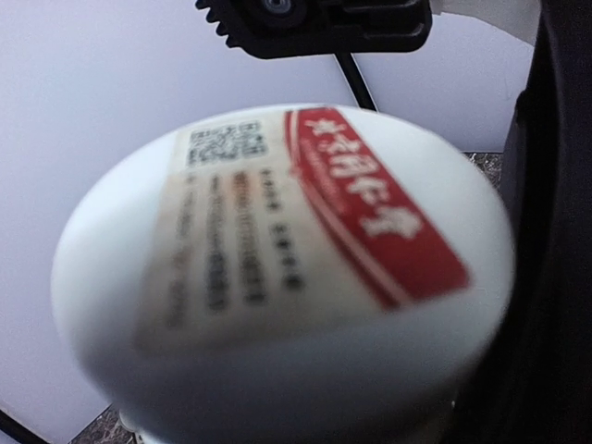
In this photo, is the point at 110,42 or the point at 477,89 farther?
the point at 477,89

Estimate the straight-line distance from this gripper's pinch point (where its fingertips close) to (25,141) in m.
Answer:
0.609

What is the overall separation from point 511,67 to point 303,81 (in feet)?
1.619

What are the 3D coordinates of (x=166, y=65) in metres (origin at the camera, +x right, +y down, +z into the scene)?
(-0.245, -0.317, 0.550)

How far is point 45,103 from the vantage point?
1.408 feet

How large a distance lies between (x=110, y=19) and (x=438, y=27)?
0.688 meters

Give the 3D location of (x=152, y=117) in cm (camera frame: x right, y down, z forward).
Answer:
(-26.4, -20.6, 55.4)

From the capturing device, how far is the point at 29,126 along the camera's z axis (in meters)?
0.418

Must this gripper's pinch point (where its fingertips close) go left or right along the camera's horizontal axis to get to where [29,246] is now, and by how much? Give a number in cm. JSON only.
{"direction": "left", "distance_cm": 47.6}

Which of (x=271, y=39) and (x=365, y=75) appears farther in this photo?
(x=365, y=75)

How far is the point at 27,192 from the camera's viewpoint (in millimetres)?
434

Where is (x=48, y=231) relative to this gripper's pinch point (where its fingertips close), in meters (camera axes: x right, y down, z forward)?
(-0.440, -0.039, 0.372)

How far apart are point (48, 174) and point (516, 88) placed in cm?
93.7

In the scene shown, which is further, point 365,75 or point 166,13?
point 365,75

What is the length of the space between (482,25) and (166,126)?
679 millimetres

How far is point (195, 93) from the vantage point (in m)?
0.596

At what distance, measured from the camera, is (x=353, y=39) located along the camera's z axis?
0.222ft

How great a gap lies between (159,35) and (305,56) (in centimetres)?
37.3

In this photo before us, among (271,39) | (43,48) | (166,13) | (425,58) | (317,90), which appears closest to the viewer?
(271,39)

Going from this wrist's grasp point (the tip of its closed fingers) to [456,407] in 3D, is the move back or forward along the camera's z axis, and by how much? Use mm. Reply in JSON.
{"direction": "back", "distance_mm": 54}

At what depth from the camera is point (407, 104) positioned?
773mm

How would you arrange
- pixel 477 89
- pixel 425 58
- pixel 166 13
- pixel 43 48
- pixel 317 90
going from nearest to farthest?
pixel 43 48 < pixel 166 13 < pixel 477 89 < pixel 425 58 < pixel 317 90

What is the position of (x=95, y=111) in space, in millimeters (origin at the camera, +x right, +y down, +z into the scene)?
(-357, -207, 489)

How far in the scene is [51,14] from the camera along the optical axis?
0.390 metres

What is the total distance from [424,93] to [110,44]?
0.725m

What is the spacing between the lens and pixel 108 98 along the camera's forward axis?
499 millimetres

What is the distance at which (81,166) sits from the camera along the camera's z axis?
1.605 ft
